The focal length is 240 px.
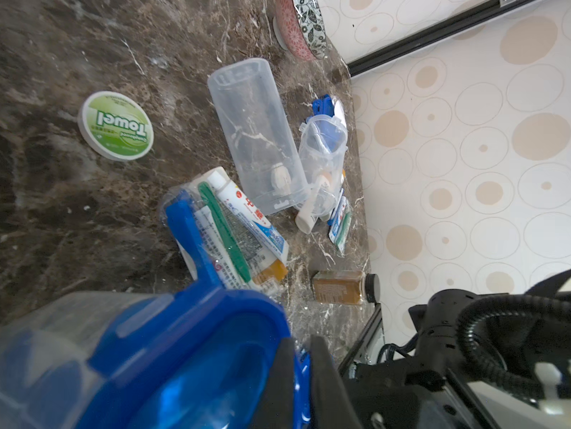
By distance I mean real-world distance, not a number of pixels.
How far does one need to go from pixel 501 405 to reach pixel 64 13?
351 millimetres

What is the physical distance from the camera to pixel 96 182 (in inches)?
7.03

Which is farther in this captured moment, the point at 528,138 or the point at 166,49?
the point at 528,138

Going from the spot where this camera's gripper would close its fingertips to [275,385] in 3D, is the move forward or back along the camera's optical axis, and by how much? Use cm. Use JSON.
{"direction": "back", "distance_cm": 2.6}

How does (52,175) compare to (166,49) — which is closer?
(52,175)

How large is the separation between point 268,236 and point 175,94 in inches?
6.12

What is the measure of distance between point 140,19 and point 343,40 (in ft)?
2.054

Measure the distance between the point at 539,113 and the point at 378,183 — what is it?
0.411m

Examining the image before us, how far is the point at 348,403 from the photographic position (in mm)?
62

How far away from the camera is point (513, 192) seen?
1.908 ft

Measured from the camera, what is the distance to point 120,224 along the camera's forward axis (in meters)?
0.188

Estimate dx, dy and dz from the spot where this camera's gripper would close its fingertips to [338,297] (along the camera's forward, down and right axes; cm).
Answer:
(29.3, 7.7, 8.1)

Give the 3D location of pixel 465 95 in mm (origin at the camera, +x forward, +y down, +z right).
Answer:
(631, -308, 499)

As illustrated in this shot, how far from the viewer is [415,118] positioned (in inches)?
27.56

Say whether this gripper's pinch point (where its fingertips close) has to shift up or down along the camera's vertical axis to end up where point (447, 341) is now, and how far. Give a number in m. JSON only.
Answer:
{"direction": "down", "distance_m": 0.031}

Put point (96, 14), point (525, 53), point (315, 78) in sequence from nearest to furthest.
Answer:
point (96, 14) → point (315, 78) → point (525, 53)

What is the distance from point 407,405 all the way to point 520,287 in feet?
2.411

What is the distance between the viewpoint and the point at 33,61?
0.159 m

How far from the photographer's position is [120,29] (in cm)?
20.2

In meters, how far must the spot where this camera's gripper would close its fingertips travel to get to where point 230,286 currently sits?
0.123

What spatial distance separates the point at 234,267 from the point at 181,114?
0.149 meters

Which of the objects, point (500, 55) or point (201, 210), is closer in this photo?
point (201, 210)

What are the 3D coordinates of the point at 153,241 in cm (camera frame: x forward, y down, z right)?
(20.7, 2.1, -10.9)

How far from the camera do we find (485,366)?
0.139m

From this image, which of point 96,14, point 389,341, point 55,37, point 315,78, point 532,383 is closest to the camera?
point 532,383

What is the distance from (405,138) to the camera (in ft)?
2.351

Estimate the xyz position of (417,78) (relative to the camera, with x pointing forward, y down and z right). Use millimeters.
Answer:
(696, -382, 397)
